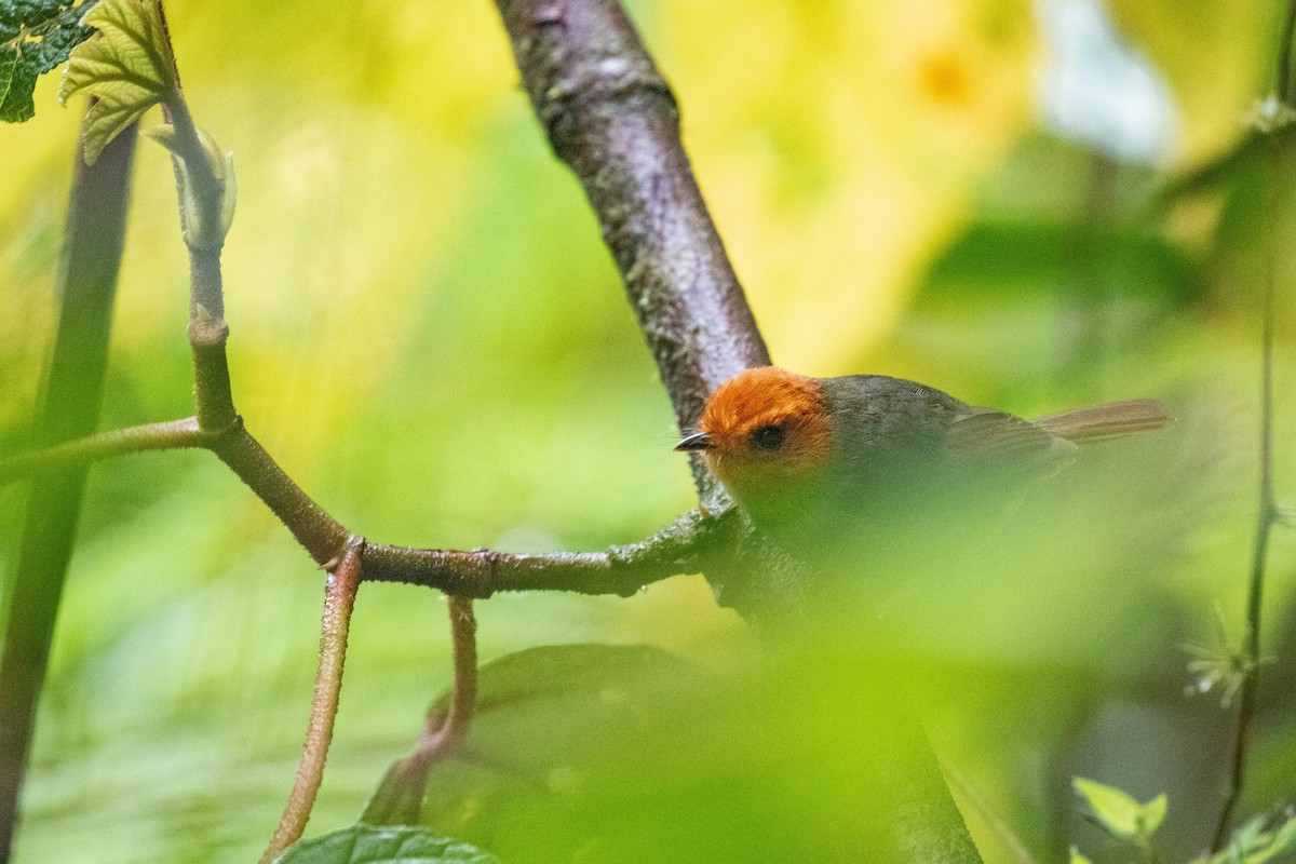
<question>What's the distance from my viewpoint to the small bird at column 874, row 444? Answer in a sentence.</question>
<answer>The small bird at column 874, row 444 has a depth from the camera of 303 mm.</answer>
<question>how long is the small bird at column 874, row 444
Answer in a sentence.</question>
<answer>End to end, the small bird at column 874, row 444 spans about 95 mm.</answer>
